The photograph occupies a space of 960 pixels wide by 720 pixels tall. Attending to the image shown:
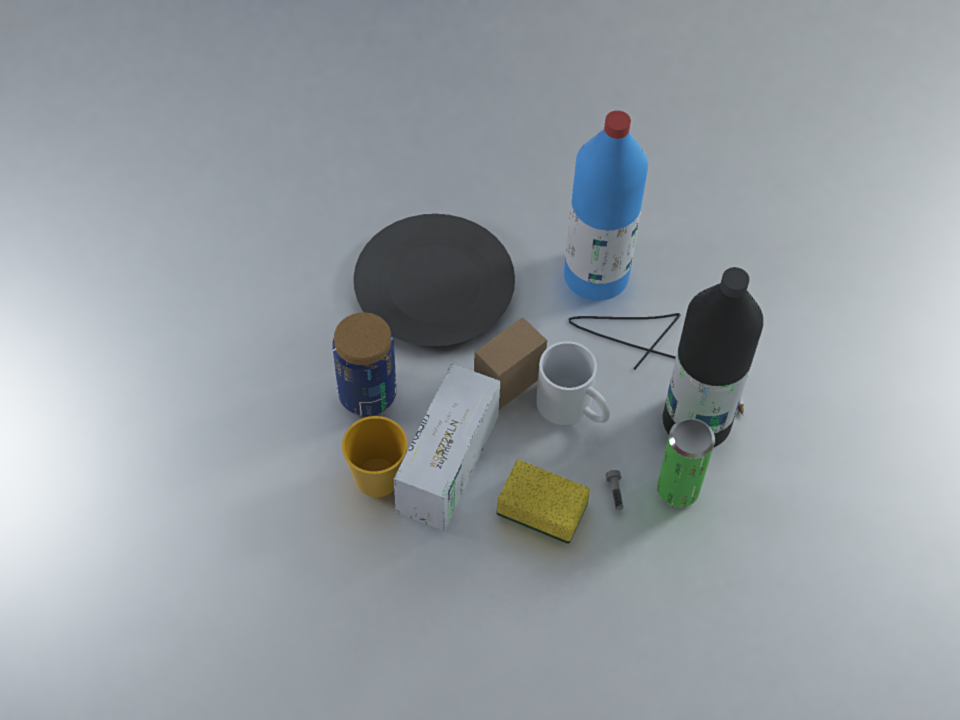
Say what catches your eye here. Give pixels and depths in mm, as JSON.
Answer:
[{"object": "bolt", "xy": [616, 491], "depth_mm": 1886}, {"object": "box", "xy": [447, 447], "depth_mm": 1829}]

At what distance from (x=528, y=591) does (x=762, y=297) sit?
530mm

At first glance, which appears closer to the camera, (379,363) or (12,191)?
(379,363)

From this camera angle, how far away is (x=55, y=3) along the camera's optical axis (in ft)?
7.611

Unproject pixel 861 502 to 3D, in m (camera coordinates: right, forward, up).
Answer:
(0.468, 1.899, -0.175)

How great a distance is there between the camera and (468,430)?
1842mm

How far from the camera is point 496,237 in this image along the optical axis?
2082 millimetres

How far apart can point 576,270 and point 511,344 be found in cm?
16.8

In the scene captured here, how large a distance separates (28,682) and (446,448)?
546 millimetres

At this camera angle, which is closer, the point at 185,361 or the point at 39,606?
the point at 39,606

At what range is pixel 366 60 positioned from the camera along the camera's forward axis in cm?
227.0

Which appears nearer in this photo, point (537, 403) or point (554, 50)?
point (537, 403)

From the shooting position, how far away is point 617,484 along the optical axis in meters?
1.891

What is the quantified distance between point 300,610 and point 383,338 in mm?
335

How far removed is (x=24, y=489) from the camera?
1.889m

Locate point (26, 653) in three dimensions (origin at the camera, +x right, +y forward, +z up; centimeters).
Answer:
(-52.1, 177.8, -33.7)

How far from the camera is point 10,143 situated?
217.6cm

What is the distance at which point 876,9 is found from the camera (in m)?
2.343
